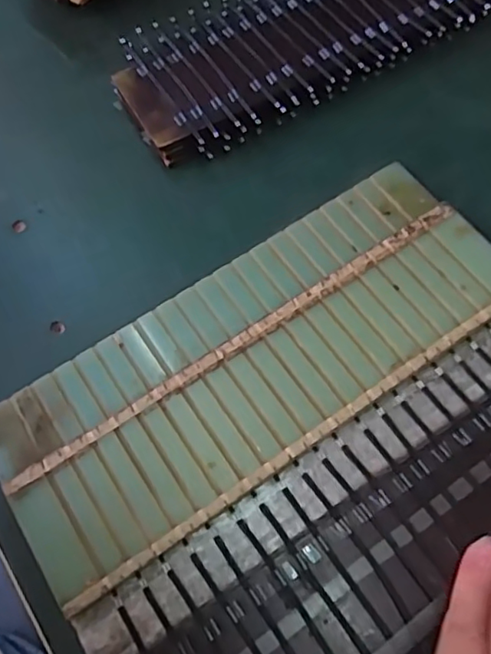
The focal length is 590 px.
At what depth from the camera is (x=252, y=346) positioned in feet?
0.972

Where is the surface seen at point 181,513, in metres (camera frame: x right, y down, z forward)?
(-0.029, 0.082, 0.266)

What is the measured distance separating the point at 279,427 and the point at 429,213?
14.4 centimetres

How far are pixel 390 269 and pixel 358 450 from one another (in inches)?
3.75

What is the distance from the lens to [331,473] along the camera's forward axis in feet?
0.917

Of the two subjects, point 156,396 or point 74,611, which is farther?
point 156,396

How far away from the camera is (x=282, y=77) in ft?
1.155

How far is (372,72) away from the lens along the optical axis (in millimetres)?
363

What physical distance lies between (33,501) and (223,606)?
0.311ft

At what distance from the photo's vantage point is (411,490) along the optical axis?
0.278 m

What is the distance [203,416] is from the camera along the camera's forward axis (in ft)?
0.931

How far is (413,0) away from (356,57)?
0.194 ft

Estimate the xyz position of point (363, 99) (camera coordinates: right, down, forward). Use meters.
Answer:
(0.070, -0.138, 0.359)

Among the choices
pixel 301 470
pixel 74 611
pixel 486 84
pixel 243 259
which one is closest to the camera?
pixel 74 611

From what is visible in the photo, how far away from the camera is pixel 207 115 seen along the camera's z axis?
337mm

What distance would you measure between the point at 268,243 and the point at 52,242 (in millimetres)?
123

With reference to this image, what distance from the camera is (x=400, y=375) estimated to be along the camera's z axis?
0.293m

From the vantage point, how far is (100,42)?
379mm

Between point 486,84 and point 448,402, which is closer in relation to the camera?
point 448,402

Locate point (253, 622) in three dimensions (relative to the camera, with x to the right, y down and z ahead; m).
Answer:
(0.002, 0.123, 0.255)

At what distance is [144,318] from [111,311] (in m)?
0.019

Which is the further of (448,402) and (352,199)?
(352,199)

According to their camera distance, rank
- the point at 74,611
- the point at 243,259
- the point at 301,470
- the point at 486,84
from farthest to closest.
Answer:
1. the point at 486,84
2. the point at 243,259
3. the point at 301,470
4. the point at 74,611
